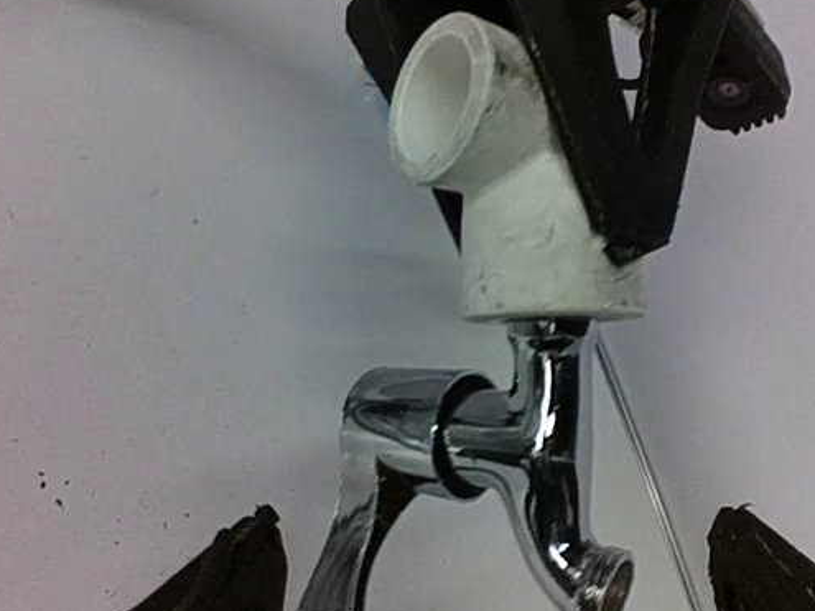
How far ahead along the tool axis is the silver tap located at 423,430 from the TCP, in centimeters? About 2 cm
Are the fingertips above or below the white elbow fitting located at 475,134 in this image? Below
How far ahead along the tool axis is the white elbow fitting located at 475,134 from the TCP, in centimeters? About 3 cm
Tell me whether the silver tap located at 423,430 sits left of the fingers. Yes
